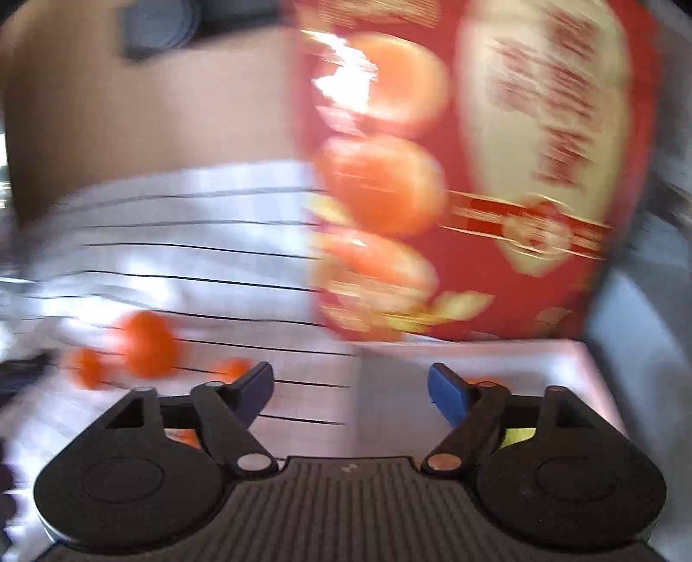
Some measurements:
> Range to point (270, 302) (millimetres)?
About 333 millimetres.
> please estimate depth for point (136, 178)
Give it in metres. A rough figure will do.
That's 0.32 metres.
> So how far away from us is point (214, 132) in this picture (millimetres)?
I'd estimate 287 millimetres.
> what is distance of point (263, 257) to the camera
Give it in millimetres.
That's 342 millimetres.
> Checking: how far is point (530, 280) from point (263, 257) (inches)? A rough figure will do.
Looks like 10 inches.
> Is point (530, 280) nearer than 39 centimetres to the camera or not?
yes
